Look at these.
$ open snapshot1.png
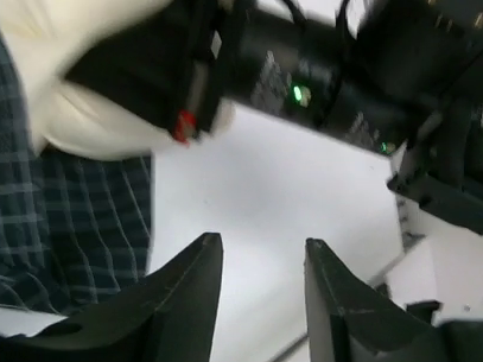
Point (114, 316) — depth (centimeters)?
8.3cm

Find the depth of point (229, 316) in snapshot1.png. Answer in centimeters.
47.6cm

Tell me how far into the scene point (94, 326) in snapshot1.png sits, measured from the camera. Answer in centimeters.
7.6cm

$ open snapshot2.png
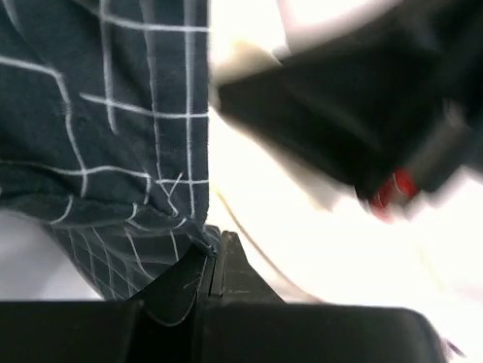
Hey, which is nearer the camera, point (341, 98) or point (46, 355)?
Point (46, 355)

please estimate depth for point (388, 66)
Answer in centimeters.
14.6cm

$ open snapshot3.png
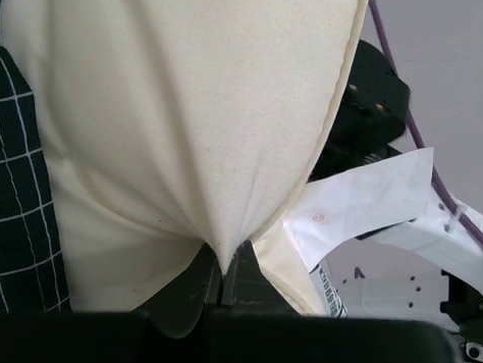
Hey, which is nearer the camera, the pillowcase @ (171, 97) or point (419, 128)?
The pillowcase @ (171, 97)

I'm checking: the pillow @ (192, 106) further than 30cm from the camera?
No

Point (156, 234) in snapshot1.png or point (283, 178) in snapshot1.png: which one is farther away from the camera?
Point (283, 178) in snapshot1.png

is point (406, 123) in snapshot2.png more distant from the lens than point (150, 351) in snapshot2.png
Yes

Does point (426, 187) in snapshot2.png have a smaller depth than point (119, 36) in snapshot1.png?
Yes

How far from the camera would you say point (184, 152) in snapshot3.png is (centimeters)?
15.5cm

